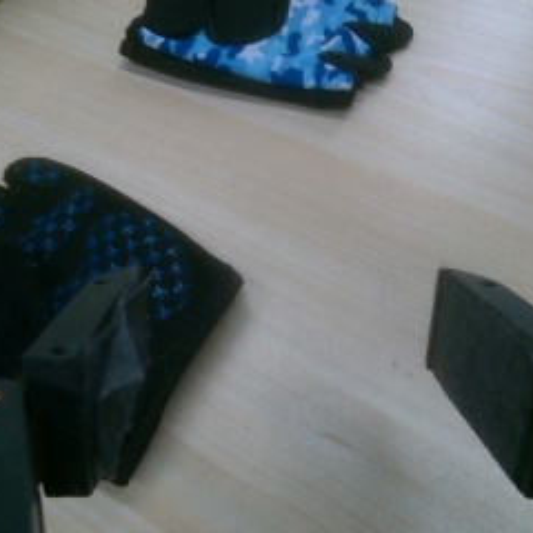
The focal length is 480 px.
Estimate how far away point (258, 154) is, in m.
0.189
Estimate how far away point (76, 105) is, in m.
0.213
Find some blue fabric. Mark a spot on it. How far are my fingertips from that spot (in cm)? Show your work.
Where the fingertips would meet: at (281, 294), depth: about 11.2 cm
Blue fabric: at (278, 61), depth: about 20.1 cm
Forward = object depth - fingertip depth = 20.1 - 11.2 = 8.9 cm
Right of the fingertips: about 0.6 cm
Down from the fingertips: about -9.2 cm
Distance = sqrt(forward^2 + right^2 + down^2) = sqrt(8.9^2 + 0.6^2 + (-9.2)^2) = 12.8 cm
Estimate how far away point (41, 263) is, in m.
0.158
